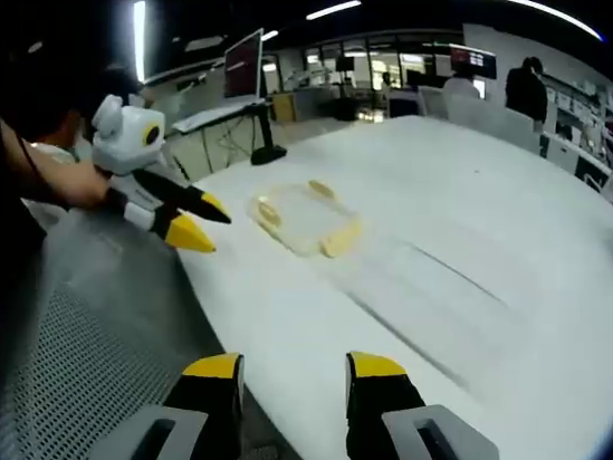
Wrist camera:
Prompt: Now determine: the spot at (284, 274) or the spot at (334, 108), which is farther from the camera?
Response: spot at (334, 108)

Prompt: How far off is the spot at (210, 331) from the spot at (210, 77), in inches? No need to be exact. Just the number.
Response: 219

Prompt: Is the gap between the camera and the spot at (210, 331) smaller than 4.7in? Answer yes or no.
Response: no

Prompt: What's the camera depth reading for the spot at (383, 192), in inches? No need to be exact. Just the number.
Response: 15

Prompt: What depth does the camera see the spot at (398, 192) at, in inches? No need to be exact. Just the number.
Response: 15

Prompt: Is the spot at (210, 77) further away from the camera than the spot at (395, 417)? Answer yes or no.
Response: yes

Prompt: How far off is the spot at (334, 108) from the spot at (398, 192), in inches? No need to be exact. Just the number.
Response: 192

